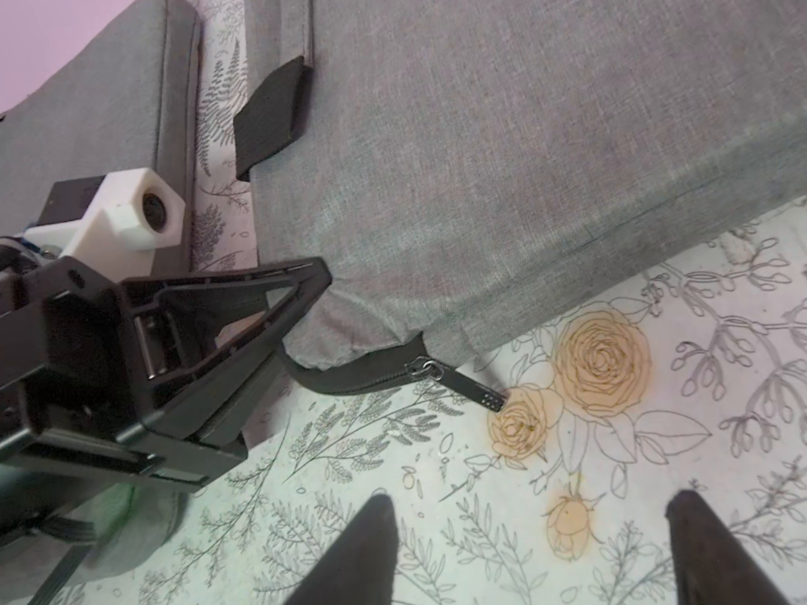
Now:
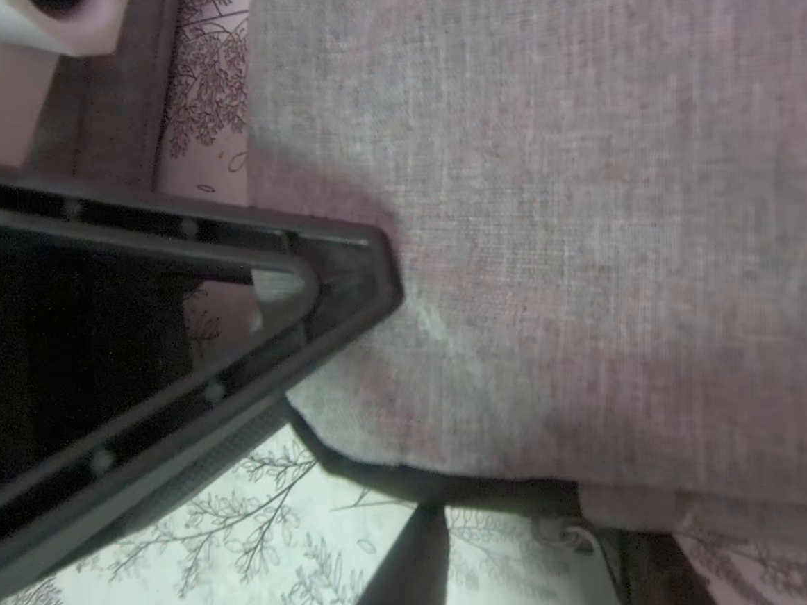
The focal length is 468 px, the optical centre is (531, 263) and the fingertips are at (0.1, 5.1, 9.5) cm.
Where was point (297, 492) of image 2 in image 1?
[266, 482]
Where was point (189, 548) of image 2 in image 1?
[212, 553]
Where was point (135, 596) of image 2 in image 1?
out of view
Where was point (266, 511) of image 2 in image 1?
[251, 504]
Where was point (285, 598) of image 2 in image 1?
[264, 547]
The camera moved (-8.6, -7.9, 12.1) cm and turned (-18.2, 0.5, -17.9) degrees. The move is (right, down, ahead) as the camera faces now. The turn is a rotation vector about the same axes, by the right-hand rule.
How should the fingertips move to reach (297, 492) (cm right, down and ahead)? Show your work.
Match in image 1: (266, 482)
Lens distortion: small
Without the rotation = (266, 482) rotated by (18.2, -0.5, 17.9) degrees = (248, 238)
Parallax in y = 238 - 492 = -254 px
Pixels from centre = 238 - 263 = -25 px
Depth = (focal length * move down - pixels from centre * move ahead) / parallax = (468 * (-7.9) - (-25) * 12.1) / (-254) = (-3697.2 - (-302.5)) / (-254) = -3394.7 / (-254) = 13.4 cm
Right of the camera ≈ -6.7 cm
Down from the camera ≈ 6.1 cm
From the fingertips = (right, down, depth) - fingertips = (-6.7, 6.1, 13.4) - (0.1, 5.1, 9.5) = (-6.8, 1.0, 3.9) cm
Between the fingers? no
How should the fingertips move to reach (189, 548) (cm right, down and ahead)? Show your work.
Match in image 1: (212, 553)
Lens distortion: small
Without the rotation = (212, 553) rotated by (18.2, -0.5, 17.9) degrees = (192, 282)
Parallax in y = 282 - 548 = -266 px
Pixels from centre = 282 - 263 = 19 px
Depth = (focal length * move down - pixels from centre * move ahead) / parallax = (468 * (-7.9) - 19 * 12.1) / (-266) = (-3697.2 - 229.9) / (-266) = -3927.1 / (-266) = 14.8 cm
Right of the camera ≈ -10.9 cm
Down from the camera ≈ 8.5 cm
From the fingertips = (right, down, depth) - fingertips = (-10.9, 8.5, 14.8) - (0.1, 5.1, 9.5) = (-11.0, 3.4, 5.3) cm
Between the fingers? no
